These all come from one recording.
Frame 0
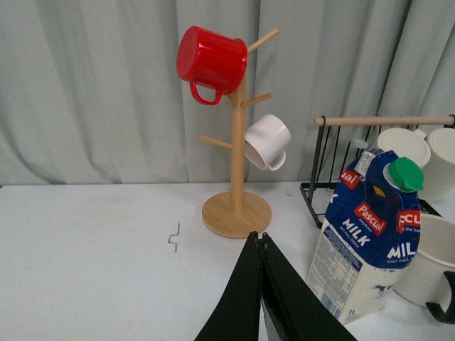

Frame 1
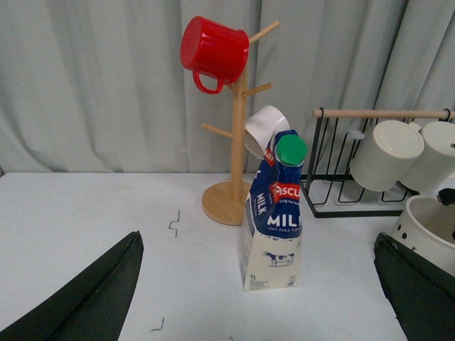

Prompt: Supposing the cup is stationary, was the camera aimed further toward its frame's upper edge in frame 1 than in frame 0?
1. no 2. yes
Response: 1

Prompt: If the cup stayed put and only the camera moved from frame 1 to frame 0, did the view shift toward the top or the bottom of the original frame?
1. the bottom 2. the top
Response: 2

